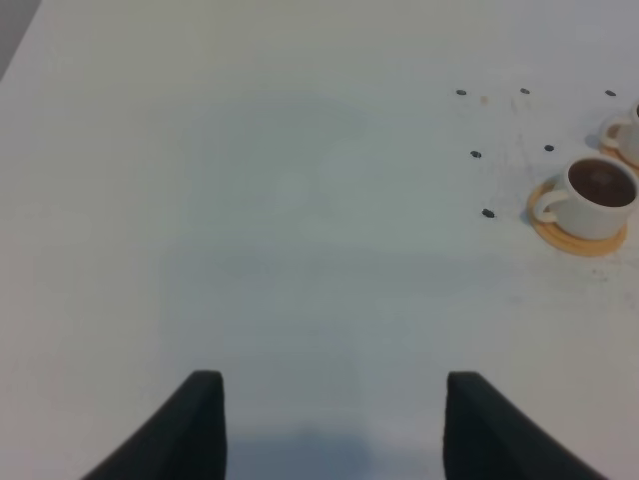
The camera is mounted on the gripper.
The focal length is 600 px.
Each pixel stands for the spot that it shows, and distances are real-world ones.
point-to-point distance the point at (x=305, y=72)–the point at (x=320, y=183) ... 13.2cm
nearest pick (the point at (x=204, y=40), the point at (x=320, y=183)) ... The point at (x=320, y=183)
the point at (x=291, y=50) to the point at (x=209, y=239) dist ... 22.2cm
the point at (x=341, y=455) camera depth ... 31.6cm
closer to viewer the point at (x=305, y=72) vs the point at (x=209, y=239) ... The point at (x=209, y=239)
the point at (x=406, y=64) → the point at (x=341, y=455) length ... 34.6cm
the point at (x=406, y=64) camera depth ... 52.9cm
